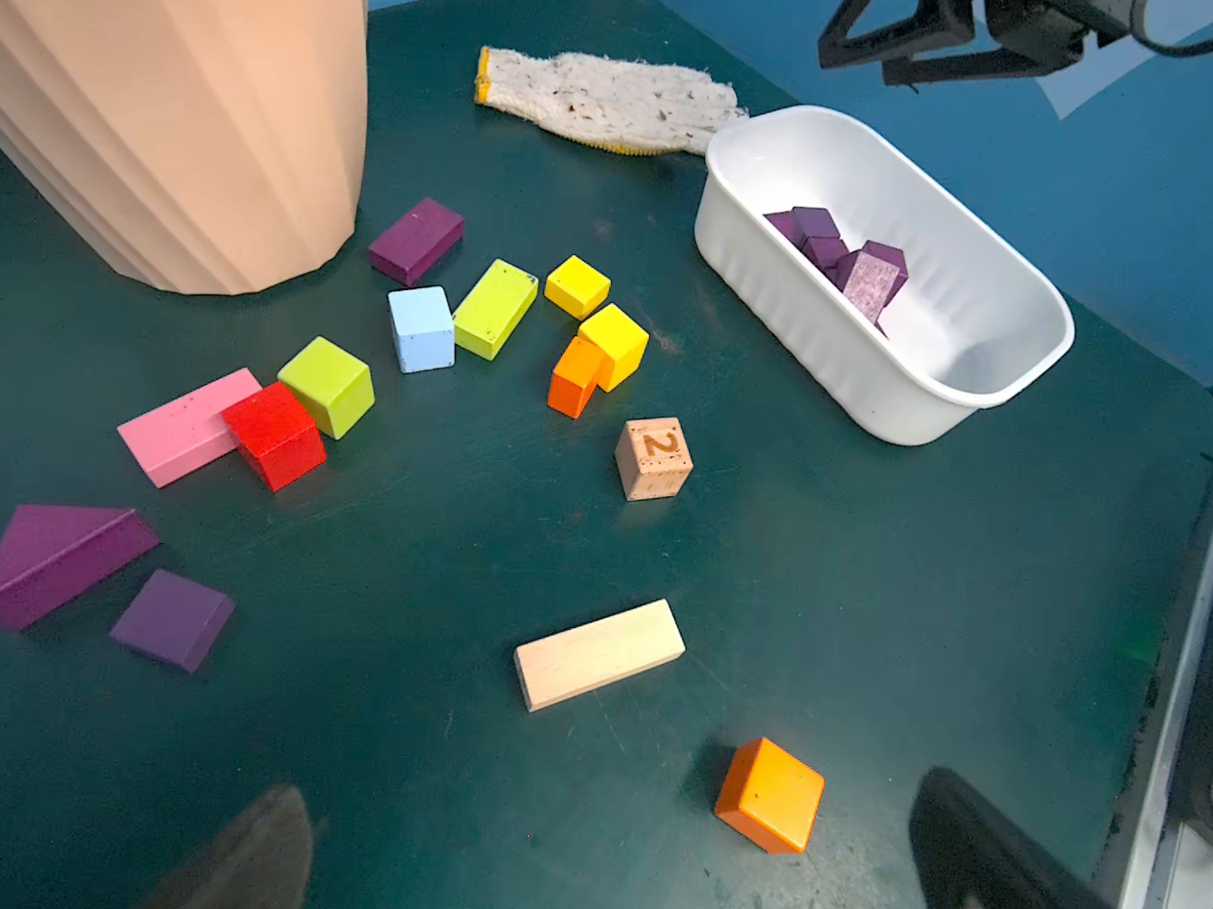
* **the numbered wooden cube near (651, 441) grasp width:** 3.7 centimeters
* **real distance the numbered wooden cube near (651, 441) to the orange cube near (772, 791):** 15.3 centimeters
* **the white storage bin near (976, 321) or the numbered wooden cube near (651, 441) nearer camera:** the numbered wooden cube
* **estimated width of the purple cube near (169, 626):** 3.4 centimeters
